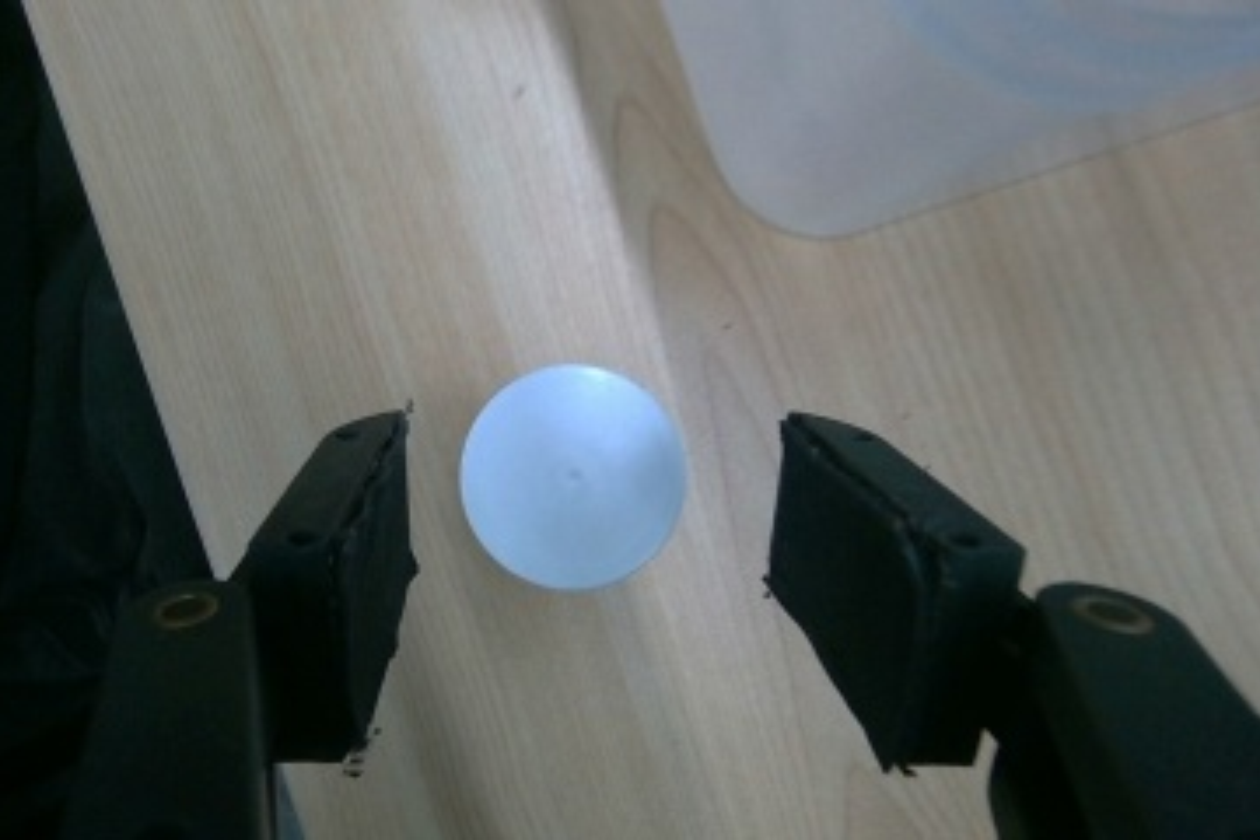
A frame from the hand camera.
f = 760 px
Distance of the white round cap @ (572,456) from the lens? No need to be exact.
about 0.13 metres

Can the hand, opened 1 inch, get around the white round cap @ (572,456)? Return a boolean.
false

